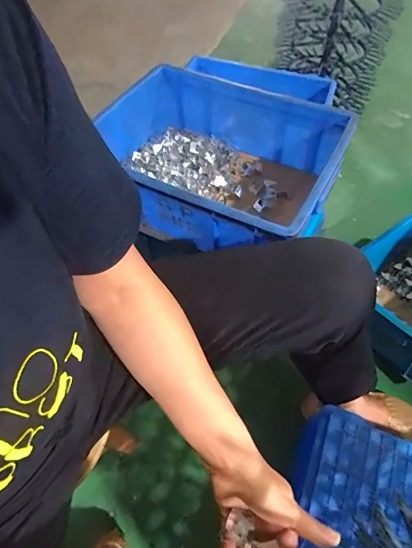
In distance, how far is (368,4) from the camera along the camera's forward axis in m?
1.019

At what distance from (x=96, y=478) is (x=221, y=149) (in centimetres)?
70.3

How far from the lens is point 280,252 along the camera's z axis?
438 millimetres

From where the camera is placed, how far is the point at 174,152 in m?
0.747

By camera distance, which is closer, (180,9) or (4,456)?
(4,456)

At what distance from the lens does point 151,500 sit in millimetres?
683

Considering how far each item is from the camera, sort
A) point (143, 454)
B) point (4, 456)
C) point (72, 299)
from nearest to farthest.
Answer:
point (4, 456) < point (72, 299) < point (143, 454)

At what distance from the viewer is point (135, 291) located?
1.227 feet

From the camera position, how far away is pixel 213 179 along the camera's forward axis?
0.740 metres

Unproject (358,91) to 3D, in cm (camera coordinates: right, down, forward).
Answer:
(49.6, -59.5, 117.7)

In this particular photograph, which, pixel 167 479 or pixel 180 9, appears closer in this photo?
pixel 167 479

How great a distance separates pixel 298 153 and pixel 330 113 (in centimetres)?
11.0

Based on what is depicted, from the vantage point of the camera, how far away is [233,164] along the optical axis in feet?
2.519

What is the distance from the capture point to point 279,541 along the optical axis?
368 mm

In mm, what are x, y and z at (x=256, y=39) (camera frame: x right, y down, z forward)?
(244, -1130, 1739)

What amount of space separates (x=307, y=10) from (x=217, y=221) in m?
0.900

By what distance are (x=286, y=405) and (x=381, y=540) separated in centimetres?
23.6

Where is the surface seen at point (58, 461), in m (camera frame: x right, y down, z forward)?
(-0.150, 0.191, 0.367)

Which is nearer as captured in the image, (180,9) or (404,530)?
(404,530)

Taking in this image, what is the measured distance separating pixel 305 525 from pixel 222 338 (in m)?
0.206

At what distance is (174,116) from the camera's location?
31.36 inches

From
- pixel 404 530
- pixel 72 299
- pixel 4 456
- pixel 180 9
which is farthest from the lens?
pixel 180 9

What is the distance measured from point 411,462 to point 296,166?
1.852 feet
